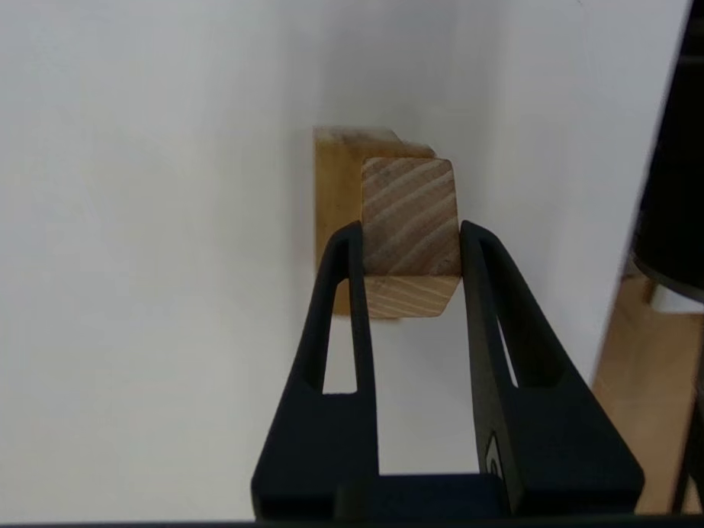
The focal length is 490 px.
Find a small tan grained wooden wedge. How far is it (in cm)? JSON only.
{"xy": [409, 219], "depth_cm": 12.1}
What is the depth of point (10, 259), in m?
0.187
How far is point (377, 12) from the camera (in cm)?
16.9
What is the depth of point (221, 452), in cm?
24.1
